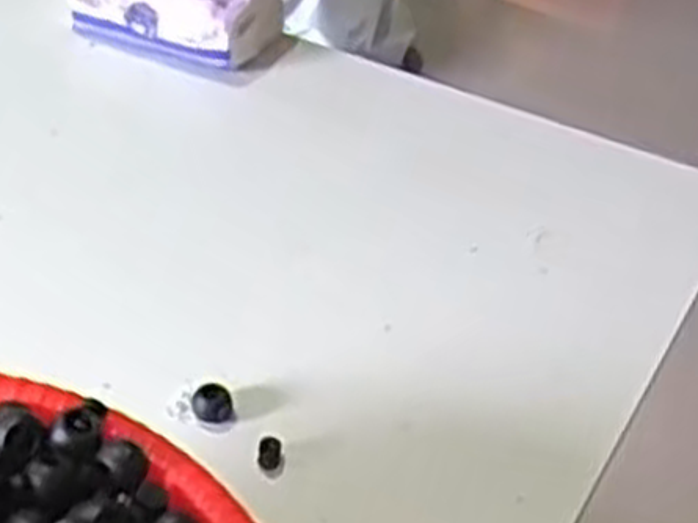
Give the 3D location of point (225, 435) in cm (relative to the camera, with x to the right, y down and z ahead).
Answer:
(-4.8, 6.7, 47.8)

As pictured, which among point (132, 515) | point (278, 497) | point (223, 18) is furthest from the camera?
point (223, 18)

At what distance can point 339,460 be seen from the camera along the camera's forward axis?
478mm

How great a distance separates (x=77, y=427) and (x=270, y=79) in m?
0.368

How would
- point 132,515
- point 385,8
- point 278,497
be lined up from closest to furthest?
point 132,515, point 278,497, point 385,8

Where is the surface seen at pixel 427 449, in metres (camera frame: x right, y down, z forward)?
(0.031, 0.074, 0.493)

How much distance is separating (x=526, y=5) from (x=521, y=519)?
6.175 feet

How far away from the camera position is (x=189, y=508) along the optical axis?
1.126 ft

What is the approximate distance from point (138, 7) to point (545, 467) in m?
0.353

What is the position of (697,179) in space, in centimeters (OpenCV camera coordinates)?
(18.1, -4.3, 65.8)

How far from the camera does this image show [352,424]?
19.42 inches

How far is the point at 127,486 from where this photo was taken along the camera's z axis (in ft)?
1.137

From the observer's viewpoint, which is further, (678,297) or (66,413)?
(678,297)

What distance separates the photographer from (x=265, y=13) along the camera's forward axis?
2.271ft

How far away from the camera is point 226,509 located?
1.131 ft

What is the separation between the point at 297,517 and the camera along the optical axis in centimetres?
45.3

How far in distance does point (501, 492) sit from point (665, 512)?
1048 mm

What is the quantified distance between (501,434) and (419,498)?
0.173 ft

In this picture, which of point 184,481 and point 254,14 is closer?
point 184,481

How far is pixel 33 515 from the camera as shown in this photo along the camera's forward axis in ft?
1.064

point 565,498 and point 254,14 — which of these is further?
point 254,14

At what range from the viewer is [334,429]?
48.8 centimetres

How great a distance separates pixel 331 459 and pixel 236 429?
0.039 metres
